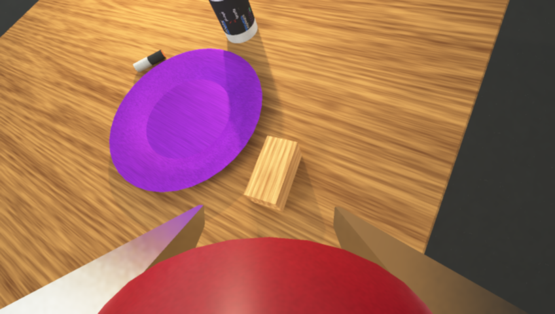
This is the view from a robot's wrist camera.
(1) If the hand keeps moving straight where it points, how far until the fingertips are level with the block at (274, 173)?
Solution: Around 10.3 centimeters to go.
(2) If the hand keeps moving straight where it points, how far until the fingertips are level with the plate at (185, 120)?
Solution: Around 21.1 centimeters to go.
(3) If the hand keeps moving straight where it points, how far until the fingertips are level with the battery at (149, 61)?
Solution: Around 29.2 centimeters to go.
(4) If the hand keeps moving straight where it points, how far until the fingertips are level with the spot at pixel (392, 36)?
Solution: Around 21.0 centimeters to go.
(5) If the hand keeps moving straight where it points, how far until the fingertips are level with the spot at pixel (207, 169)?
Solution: Around 14.5 centimeters to go.
